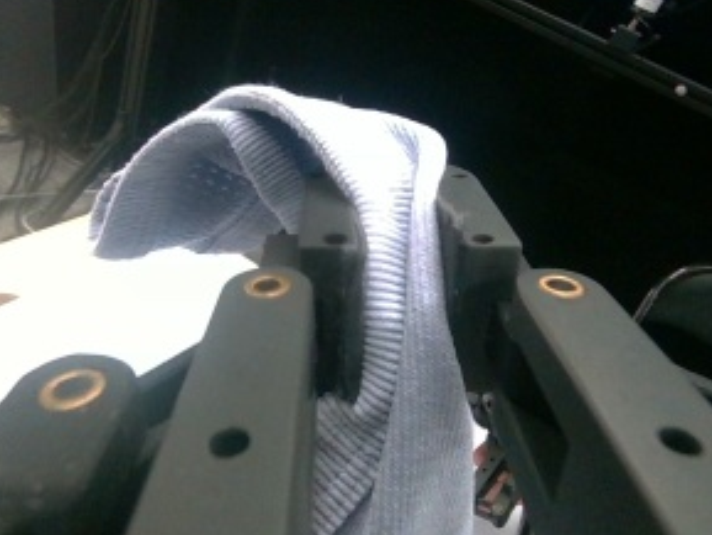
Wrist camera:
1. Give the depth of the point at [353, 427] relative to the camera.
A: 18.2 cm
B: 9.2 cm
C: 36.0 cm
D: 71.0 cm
B
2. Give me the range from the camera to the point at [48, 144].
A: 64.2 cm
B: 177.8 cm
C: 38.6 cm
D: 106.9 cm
B
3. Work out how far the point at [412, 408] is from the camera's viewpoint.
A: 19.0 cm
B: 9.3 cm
B
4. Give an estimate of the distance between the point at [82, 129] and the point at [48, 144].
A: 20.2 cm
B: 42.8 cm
A
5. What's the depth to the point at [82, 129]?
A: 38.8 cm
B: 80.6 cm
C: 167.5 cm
C
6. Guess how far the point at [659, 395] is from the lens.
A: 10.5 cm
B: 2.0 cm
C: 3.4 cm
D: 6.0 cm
D
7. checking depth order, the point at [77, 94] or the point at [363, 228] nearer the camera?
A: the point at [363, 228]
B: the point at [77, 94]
A
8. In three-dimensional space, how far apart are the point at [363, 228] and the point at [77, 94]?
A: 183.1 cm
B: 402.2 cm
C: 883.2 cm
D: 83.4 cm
A
